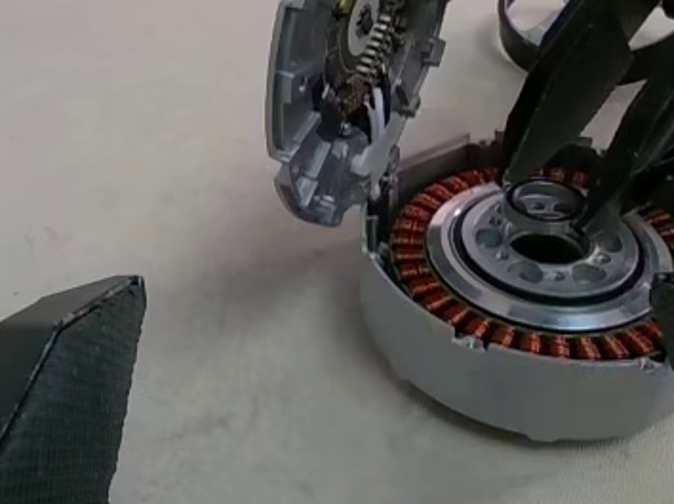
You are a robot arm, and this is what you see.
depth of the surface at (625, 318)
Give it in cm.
13.7 cm
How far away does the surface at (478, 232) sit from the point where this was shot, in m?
0.153 m
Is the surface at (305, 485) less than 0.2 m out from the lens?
yes
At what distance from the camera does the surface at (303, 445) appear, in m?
0.139 m
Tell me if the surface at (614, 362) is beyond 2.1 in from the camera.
yes
